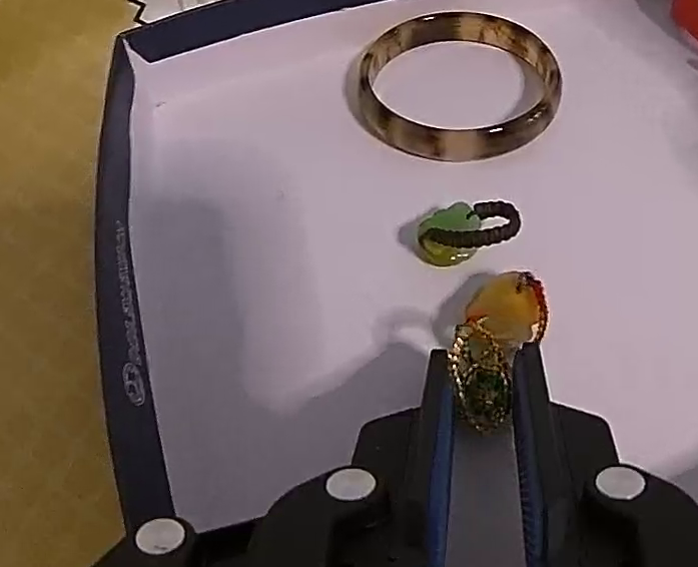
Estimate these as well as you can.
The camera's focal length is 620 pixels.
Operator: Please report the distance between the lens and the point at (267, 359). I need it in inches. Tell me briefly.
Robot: 5.5 inches or so.
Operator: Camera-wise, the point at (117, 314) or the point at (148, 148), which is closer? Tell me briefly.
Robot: Going with the point at (117, 314).
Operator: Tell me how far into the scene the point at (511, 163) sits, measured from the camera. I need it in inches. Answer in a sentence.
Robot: That's 6.3 inches.
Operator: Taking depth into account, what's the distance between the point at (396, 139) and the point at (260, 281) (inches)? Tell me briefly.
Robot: About 2.1 inches apart.
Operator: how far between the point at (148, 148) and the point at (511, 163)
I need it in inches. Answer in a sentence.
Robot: They're about 4.3 inches apart.
